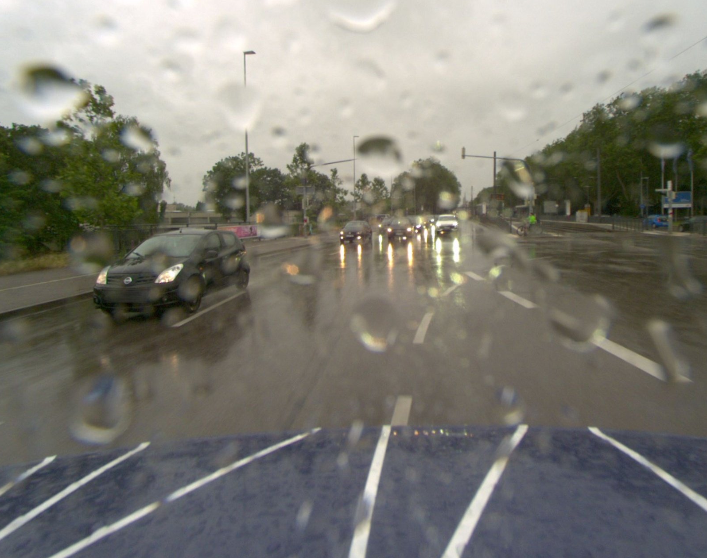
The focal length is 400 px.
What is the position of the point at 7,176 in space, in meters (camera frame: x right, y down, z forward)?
(-29.73, -9.05, 36.75)

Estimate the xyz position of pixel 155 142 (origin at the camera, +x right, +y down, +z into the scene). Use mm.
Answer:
(-25634, -17995, 53264)

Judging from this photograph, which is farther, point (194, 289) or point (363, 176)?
point (363, 176)

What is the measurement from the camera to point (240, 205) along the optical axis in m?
75.8

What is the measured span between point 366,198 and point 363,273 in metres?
51.9

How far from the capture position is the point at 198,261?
7.78 m

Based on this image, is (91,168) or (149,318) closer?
(149,318)

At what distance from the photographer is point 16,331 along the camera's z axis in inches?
288

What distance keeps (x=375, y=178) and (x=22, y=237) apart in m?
51.3

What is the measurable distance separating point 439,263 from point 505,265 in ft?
7.69

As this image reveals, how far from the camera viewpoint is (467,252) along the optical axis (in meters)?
17.3

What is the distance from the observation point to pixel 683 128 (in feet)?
153

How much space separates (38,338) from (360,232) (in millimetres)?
20850

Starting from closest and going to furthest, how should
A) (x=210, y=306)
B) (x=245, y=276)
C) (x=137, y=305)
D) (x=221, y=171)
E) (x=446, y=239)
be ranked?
(x=137, y=305) < (x=210, y=306) < (x=245, y=276) < (x=446, y=239) < (x=221, y=171)

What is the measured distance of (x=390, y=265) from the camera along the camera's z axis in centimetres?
1418

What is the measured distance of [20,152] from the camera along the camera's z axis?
39311 mm

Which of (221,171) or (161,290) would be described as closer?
(161,290)

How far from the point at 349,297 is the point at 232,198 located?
222ft

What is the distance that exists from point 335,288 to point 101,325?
15.2 ft

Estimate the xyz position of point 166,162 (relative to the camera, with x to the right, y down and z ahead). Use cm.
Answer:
(-2522, -1613, 5569)

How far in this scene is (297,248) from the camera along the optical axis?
2270 cm

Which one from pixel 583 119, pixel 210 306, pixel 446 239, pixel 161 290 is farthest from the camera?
pixel 583 119

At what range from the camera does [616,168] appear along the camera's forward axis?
54621 mm
